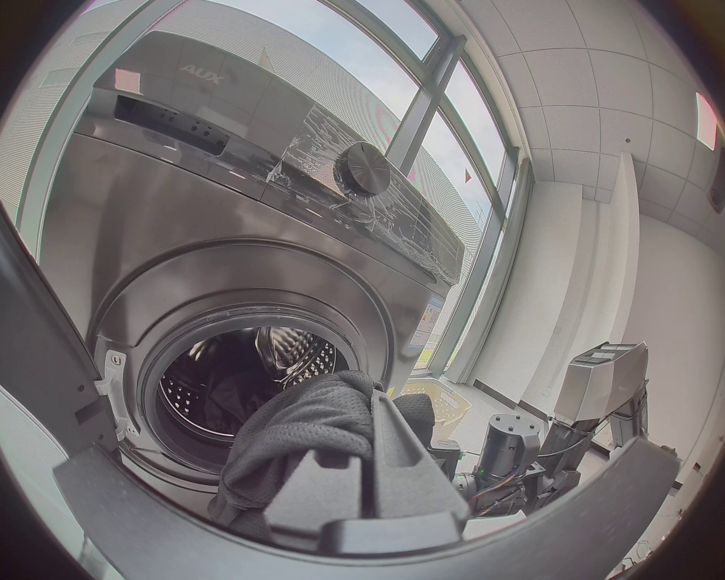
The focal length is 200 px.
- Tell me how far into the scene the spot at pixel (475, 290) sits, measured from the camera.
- 193.5 cm
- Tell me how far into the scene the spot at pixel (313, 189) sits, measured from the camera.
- 16.6 cm
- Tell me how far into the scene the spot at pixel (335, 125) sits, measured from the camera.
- 16.2 cm
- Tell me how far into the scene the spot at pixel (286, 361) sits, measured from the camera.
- 55.2 cm
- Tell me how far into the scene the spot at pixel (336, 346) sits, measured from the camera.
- 25.3 cm
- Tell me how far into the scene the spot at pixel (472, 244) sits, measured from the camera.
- 178.4 cm
